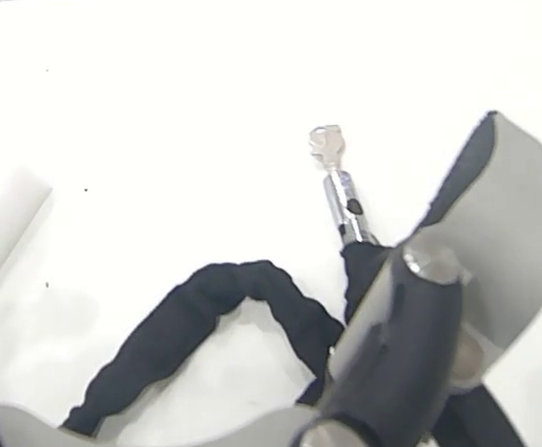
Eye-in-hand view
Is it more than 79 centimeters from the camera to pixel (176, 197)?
No.
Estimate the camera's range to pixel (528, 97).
35.7 centimeters.
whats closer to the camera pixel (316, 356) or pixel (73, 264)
Pixel (316, 356).
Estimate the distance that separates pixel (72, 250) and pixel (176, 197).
9.0 centimeters.
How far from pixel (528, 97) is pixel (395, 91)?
8.1 centimeters.
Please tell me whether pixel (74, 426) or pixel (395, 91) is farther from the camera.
Pixel (395, 91).
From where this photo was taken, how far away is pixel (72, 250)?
37.3 centimeters.
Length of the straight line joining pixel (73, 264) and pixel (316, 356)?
18.4 centimeters.
